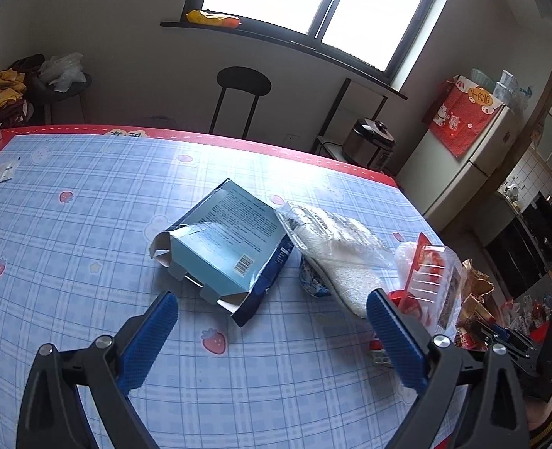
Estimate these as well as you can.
If I'm looking through this camera, how far away is the torn light-blue carton at pixel (227, 245)? Answer: Around 27.7 centimeters.
Estimate the distance from the camera to the table at pixel (80, 211). Answer: Close to 25.3 centimeters.
Could you check if the black stool at pixel (244, 80) is closer to the camera than 200 centimeters? Return a boolean. Answer: True
How much distance separates the camera from the spot at (258, 283)? Answer: 26.3 centimeters or so.
Compare the spot at (381, 149) with the spot at (304, 341): which one is closer to the camera? Answer: The nearer one is the spot at (304, 341).
